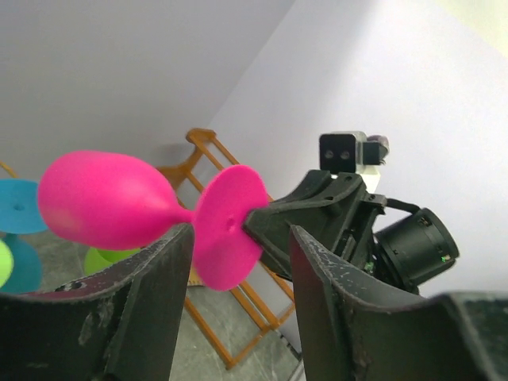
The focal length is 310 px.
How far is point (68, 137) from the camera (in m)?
0.697
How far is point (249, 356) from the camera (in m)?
0.767
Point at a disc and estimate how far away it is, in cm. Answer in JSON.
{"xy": [226, 254], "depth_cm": 18.3}
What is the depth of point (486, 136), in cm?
69.1
